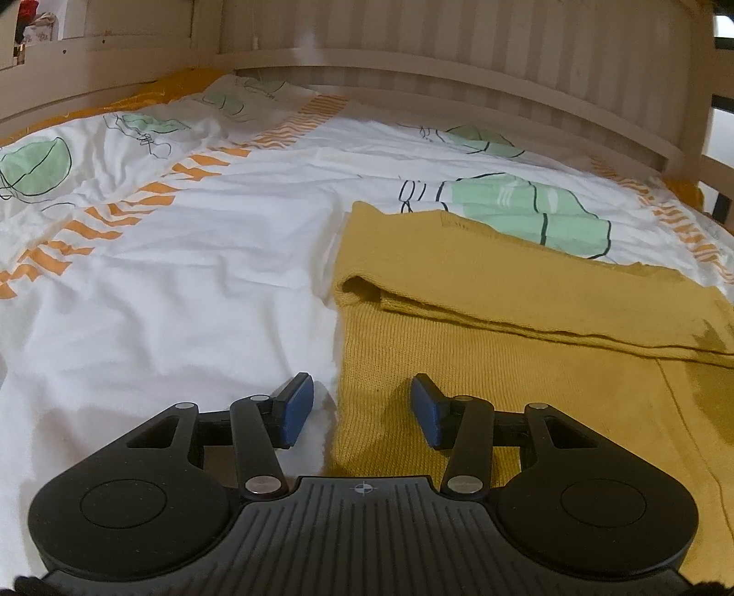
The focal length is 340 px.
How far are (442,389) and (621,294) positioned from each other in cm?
19.3

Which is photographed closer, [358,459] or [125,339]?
[358,459]

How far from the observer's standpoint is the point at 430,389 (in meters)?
0.11

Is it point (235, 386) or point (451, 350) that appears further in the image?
point (451, 350)

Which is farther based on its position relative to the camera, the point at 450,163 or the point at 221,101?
the point at 221,101

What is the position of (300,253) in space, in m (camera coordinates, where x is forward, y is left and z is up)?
(0.222, 0.040, 0.035)

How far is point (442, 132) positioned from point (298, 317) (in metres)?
0.79

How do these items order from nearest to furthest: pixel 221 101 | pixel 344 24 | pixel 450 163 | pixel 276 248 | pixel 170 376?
pixel 170 376
pixel 276 248
pixel 450 163
pixel 221 101
pixel 344 24

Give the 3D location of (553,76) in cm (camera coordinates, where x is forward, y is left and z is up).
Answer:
(84.0, -67.3, 79.9)

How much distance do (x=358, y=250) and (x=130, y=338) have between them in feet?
0.45

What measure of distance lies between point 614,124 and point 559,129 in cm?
23.6

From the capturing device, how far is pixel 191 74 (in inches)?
30.44

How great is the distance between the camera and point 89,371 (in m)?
0.12

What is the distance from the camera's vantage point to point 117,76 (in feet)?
1.85

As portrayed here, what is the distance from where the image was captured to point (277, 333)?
6.25 inches

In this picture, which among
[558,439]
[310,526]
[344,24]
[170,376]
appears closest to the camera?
[310,526]

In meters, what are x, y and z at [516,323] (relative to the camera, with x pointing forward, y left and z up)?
(0.169, -0.084, -0.010)

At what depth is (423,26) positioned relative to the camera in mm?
838

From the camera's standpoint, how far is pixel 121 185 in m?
0.35

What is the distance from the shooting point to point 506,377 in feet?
0.47

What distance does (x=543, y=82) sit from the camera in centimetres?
86.4

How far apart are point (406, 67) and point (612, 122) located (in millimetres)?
774
